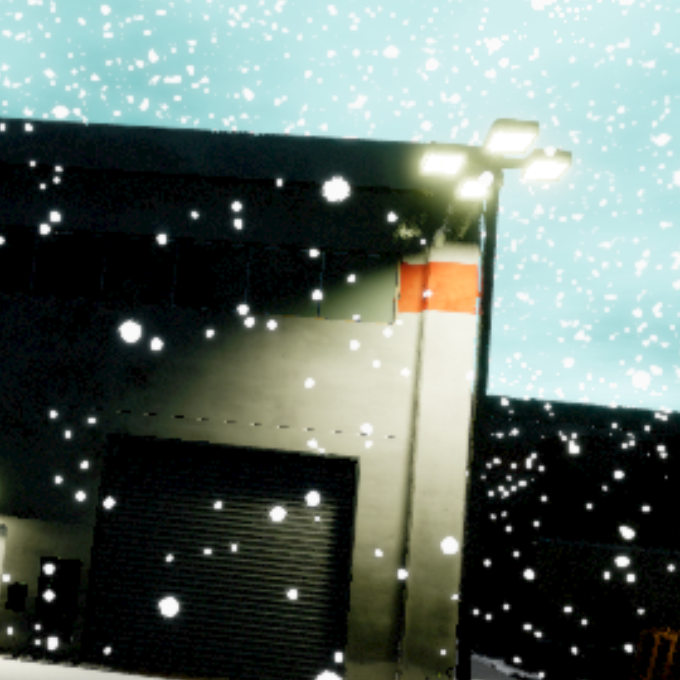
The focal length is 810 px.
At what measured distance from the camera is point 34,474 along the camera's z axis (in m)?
15.0

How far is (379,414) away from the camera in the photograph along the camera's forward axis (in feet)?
53.2

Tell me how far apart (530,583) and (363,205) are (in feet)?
44.5

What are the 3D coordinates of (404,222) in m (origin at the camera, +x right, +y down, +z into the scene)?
(1.12, -2.28, 17.33)

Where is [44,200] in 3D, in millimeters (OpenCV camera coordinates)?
(-6269, -2947, 16560)

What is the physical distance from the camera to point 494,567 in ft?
96.9

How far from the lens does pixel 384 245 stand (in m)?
17.2

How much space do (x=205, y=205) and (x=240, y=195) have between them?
29.7 inches

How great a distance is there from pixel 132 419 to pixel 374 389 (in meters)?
4.82

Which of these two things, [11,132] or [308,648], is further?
[11,132]

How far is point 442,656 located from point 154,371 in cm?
770

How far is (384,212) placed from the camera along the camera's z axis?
17336 mm

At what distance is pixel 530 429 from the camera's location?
39424 mm

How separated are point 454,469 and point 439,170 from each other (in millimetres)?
5560

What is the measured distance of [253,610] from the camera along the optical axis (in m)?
15.2

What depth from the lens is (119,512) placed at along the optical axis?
15.3 m

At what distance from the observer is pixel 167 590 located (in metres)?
15.1

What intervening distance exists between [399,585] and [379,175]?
26.7ft

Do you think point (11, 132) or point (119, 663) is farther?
point (11, 132)

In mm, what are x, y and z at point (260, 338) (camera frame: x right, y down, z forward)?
(-1679, 11, 16340)
